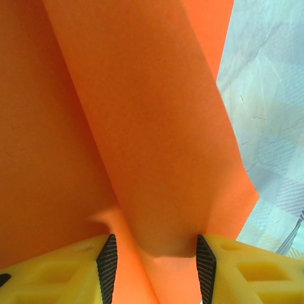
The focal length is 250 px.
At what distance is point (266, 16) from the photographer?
0.388 feet

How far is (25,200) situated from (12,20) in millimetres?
41

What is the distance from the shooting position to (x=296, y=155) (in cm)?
28.4

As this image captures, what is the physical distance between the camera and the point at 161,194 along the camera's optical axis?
0.273 ft

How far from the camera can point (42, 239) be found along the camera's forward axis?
71 millimetres

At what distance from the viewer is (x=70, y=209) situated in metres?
0.07

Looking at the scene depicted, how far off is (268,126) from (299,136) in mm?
112

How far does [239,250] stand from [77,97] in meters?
0.06

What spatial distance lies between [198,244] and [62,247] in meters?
0.05

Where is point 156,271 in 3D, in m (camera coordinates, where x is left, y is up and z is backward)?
(-0.002, -0.051, -0.105)

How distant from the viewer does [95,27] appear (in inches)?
2.25

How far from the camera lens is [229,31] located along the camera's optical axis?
0.10 metres

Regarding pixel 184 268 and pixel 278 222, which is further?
pixel 278 222

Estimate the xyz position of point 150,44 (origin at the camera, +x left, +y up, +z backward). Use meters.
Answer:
(0.000, 0.028, -0.065)

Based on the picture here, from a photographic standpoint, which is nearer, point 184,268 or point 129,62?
point 129,62

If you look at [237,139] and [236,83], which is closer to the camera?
[236,83]

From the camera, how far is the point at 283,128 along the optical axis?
20.6 centimetres

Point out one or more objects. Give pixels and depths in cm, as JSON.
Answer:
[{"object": "paper", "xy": [145, 126], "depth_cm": 7.2}]
